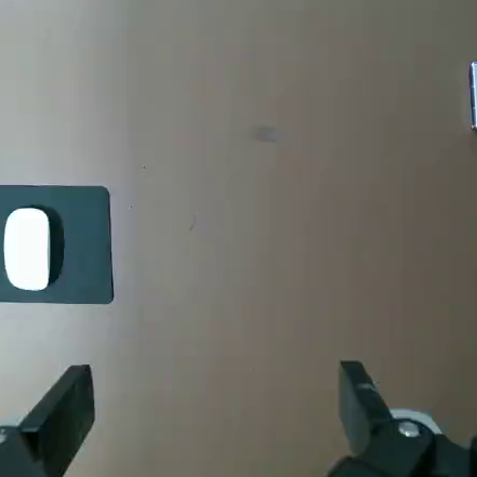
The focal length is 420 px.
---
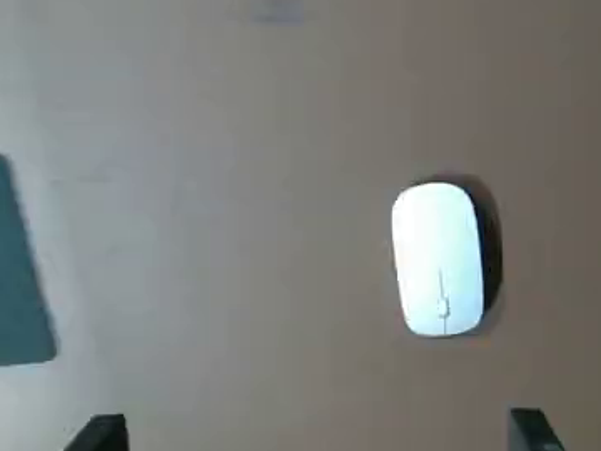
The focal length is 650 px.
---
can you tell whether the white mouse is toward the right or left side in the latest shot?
right
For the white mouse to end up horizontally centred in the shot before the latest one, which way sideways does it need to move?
right
